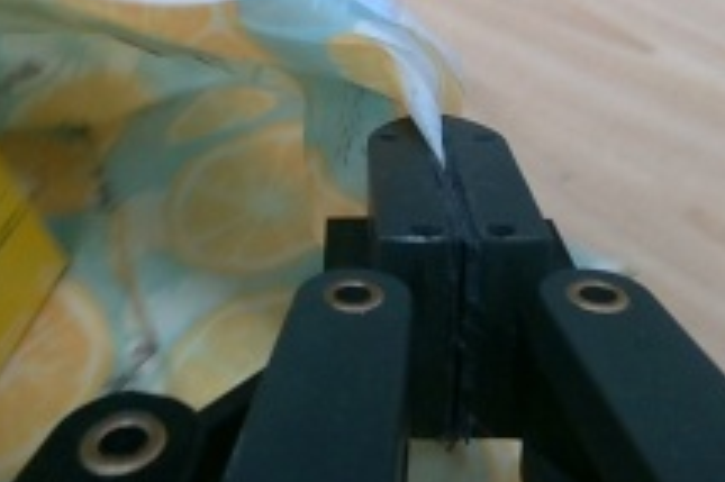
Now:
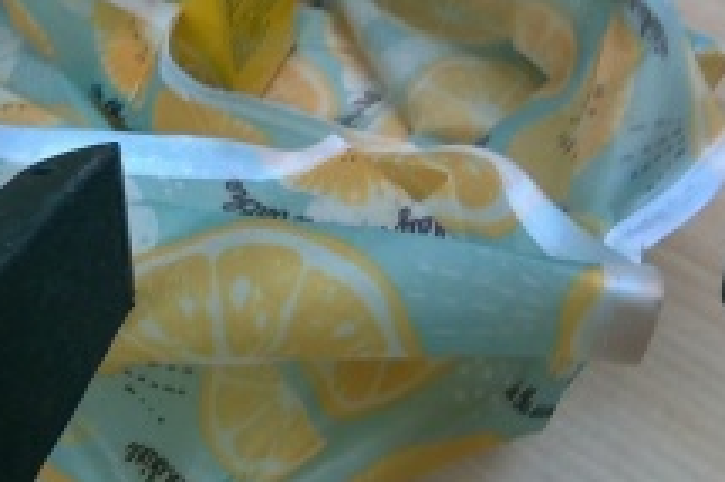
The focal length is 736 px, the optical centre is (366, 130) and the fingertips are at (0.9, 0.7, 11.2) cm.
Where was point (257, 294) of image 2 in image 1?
out of view
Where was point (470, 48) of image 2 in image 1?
[272, 274]
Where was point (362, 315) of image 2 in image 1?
out of view
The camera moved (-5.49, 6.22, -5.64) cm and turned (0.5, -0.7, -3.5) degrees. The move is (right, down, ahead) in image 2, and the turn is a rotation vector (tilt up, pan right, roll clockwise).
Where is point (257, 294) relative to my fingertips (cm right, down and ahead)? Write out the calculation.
Match in image 1: out of view, so can't triangulate
Estimated depth ≈ 12.8 cm
Right of the camera = (x - centre x) · depth / focal length = (257 - 366) · 12.8 / 736 = -1.9 cm
Down from the camera = (y - centre y) · depth / focal length = (294 - 130) · 12.8 / 736 = 2.9 cm
Offset = (right, down, depth) - fingertips = (-1.9, 2.9, 12.8) - (0.9, 0.7, 11.2) = (-2.8, 2.2, 1.6) cm
Between the fingers? no
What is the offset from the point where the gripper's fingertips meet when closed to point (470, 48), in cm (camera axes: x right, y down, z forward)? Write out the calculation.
Match in image 1: (272, 274)
Lens distortion: small
With the camera's turn undone = (272, 274) rotated by (-0.5, 0.7, 3.5) degrees = (272, 275)
Disparity in y = 275 - 48 = 227 px
Pixels from centre = 275 - 130 = 145 px
Depth = (focal length · move down - pixels from centre · move ahead) / disparity = (736 · 6.22 - 145 · (-5.64)) / 227 = (4577.92 - (-817.8)) / 227 = 5395.72 / 227 = 23.8 cm
Right of the camera = (x - centre x) · depth / focal length = (470 - 366) · 23.8 / 736 = 3.4 cm
Down from the camera = (y - centre y) · depth / focal length = (48 - 130) · 23.8 / 736 = -2.7 cm
Offset = (right, down, depth) - fingertips = (3.4, -2.7, 23.8) - (0.9, 0.7, 11.2) = (2.5, -3.4, 12.6) cm
Between the fingers? no
